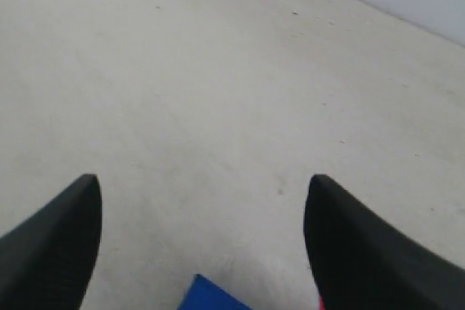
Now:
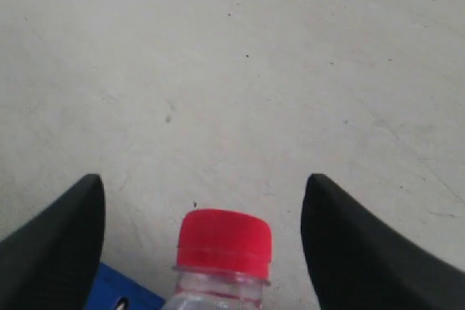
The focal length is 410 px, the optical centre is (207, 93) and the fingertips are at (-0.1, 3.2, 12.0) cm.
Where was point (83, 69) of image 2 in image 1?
[207, 142]
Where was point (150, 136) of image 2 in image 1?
[266, 205]
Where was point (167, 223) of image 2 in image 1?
[287, 278]
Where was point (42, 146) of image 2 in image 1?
[181, 204]
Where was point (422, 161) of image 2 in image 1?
out of view
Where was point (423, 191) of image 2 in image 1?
out of view
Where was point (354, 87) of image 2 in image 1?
[438, 179]
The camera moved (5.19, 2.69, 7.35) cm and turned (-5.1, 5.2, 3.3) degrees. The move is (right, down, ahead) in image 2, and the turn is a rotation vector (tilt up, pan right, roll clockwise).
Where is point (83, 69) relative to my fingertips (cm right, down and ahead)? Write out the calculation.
Match in image 1: (207, 142)
Lens distortion: small
Corrected for the turn = (207, 142) rotated by (5.1, -5.2, -3.3) degrees = (172, 106)
Shift in x = 172 - 83 = 89 px
Pixels from centre = 172 - 207 = -35 px
Depth = (focal length * move right - pixels from centre * move ahead) / shift = (410 * 5.19 - (-35) * 7.35) / 89 = (2127.9 - (-257.25)) / 89 = 2385.15 / 89 = 26.8 cm
Right of the camera = (x - centre x) * depth / focal length = (83 - 207) * 26.8 / 410 = -8.1 cm
Down from the camera = (y - centre y) * depth / focal length = (69 - 93) * 26.8 / 410 = -1.6 cm
From the fingertips = (right, down, depth) - fingertips = (-8.1, -1.6, 26.8) - (-0.1, 3.2, 12.0) = (-8.0, -4.8, 14.8) cm
Between the fingers? no
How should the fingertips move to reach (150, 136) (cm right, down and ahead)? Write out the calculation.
Match in image 1: (266, 205)
Lens distortion: small
Corrected for the turn = (266, 205) rotated by (5.1, -5.2, -3.3) degrees = (233, 163)
Shift in x = 233 - 150 = 83 px
Pixels from centre = 233 - 207 = 26 px
Depth = (focal length * move right - pixels from centre * move ahead) / shift = (410 * 5.19 - 26 * 7.35) / 83 = (2127.9 - 191.1) / 83 = 1936.8 / 83 = 23.3 cm
Right of the camera = (x - centre x) * depth / focal length = (150 - 207) * 23.3 / 410 = -3.2 cm
Down from the camera = (y - centre y) * depth / focal length = (136 - 93) * 23.3 / 410 = 2.4 cm
From the fingertips = (right, down, depth) - fingertips = (-3.2, 2.4, 23.3) - (-0.1, 3.2, 12.0) = (-3.1, -0.8, 11.3) cm
Between the fingers? no
